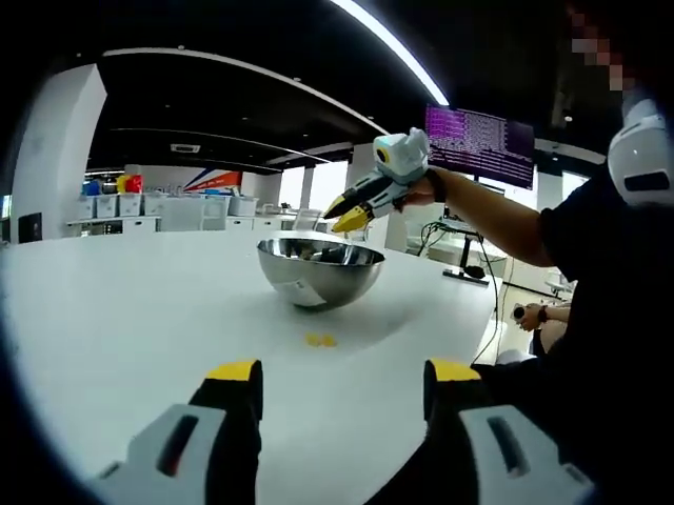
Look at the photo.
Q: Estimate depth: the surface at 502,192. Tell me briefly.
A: Looks like 0.929 m.
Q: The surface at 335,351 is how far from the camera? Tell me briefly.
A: Roughly 0.231 m.
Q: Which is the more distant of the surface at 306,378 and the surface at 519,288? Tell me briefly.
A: The surface at 519,288 is the more distant one.
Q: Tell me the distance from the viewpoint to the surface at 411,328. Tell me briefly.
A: About 0.304 m from the camera.
